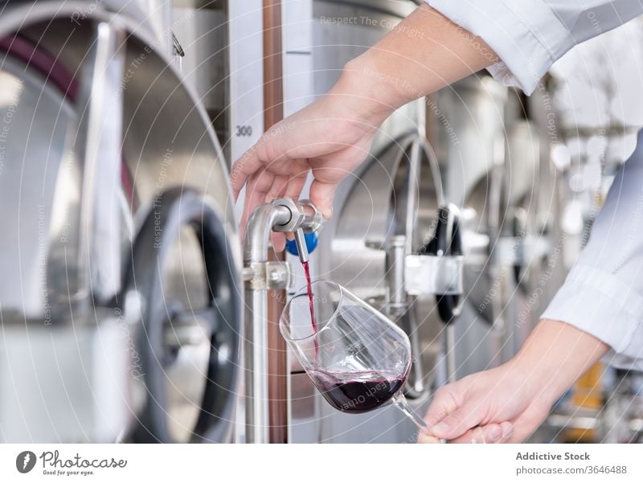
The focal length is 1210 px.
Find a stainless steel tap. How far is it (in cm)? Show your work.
Pixel: (258, 297)
Edges: (248, 442), (284, 198)
Span in pixels = sqrt((284 - 248)^2 + (442 - 198)^2) = 247 px
Physical span: about 21.0 cm
Distance = focal length * physical span / span in pixels = 1210 * 21.0 / 247 = 102.9 cm
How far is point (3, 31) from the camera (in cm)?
88.8
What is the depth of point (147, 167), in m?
1.022
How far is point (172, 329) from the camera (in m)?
1.057
